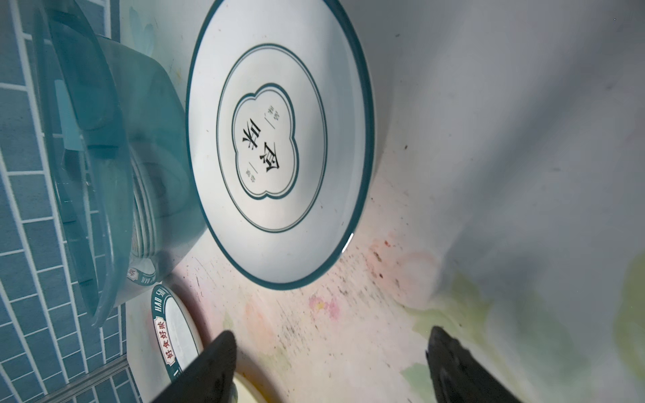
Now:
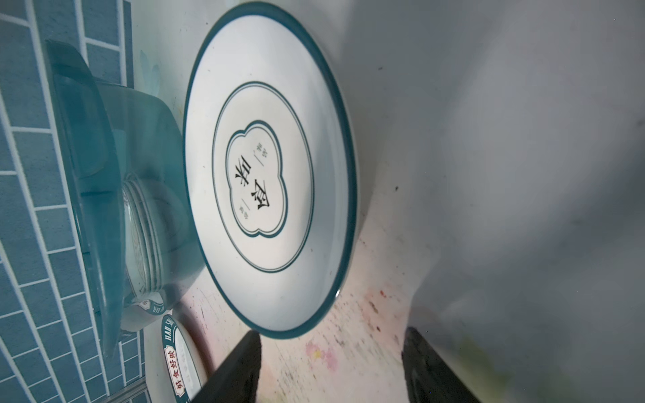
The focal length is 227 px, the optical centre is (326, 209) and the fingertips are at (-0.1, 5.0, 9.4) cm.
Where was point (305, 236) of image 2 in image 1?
[314, 195]
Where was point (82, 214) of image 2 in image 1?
[88, 170]
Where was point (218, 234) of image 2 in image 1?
[221, 198]
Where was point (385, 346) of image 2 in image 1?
[386, 290]
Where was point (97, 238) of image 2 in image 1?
[104, 196]
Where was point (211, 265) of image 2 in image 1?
[214, 228]
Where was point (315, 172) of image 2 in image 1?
[329, 133]
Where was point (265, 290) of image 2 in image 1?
[270, 249]
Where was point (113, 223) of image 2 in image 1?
[120, 180]
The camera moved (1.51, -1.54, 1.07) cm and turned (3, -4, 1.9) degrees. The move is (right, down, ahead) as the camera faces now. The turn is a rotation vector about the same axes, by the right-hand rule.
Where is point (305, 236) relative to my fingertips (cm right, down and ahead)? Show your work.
Match in image 1: (314, 195)
Lens distortion: small, but non-square pixels can throw off triangulation
Estimated depth ≈ 13.3 cm
Right of the camera = (x − centre x) × depth / focal length = (305 − 326) × 13.3 / 227 = -1.2 cm
Down from the camera = (y − centre y) × depth / focal length = (236 − 209) × 13.3 / 227 = 1.6 cm
Offset = (right, down, depth) − fingertips = (-1.2, 1.6, 13.3) − (-0.1, 5.0, 9.4) = (-1.1, -3.4, 3.9) cm
If I closed now, would that point be between the fingertips? no
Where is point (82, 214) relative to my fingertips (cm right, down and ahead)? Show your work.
Match in image 1: (88, 170)
Lens distortion: small
With the camera's turn undone = (88, 170) rotated by (-3, 4, -1.9) degrees = (120, 191)
Disparity in x = 120 − 82 = 38 px
Pixels from centre = 120 − 326 = -206 px
Depth = (focal length × move right − pixels from centre × move ahead) / disparity = (227 × 1.51 − (-206) × 1.07) / 38 = (342.77 − (-220.42)) / 38 = 563.19 / 38 = 14.8 cm
Right of the camera = (x − centre x) × depth / focal length = (82 − 326) × 14.8 / 227 = -15.9 cm
Down from the camera = (y − centre y) × depth / focal length = (214 − 209) × 14.8 / 227 = 0.3 cm
Offset = (right, down, depth) − fingertips = (-15.9, 0.3, 14.8) − (-0.1, 5.0, 9.4) = (-15.8, -4.7, 5.4) cm
If I closed now, would that point be between the fingertips? no
